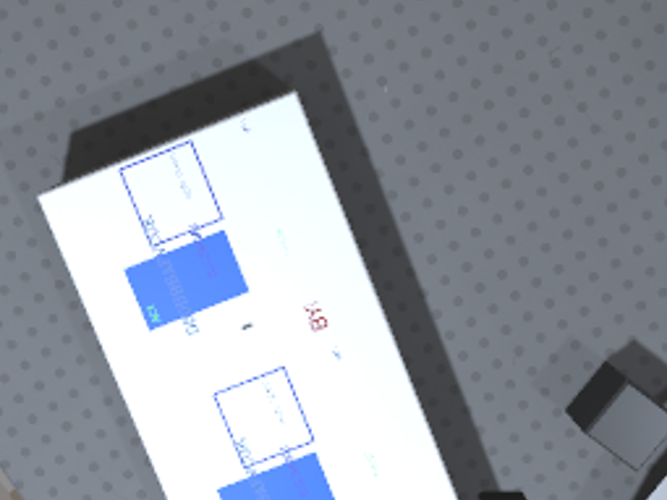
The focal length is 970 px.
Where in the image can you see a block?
(621, 417)

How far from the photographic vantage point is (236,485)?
0.333 meters

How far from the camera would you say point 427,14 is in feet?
1.136

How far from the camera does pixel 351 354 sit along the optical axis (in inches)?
12.88

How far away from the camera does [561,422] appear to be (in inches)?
14.87

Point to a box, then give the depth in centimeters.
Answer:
(278, 404), 32.9 centimeters

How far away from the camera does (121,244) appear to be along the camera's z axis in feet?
1.034

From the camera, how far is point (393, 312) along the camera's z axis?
366 mm
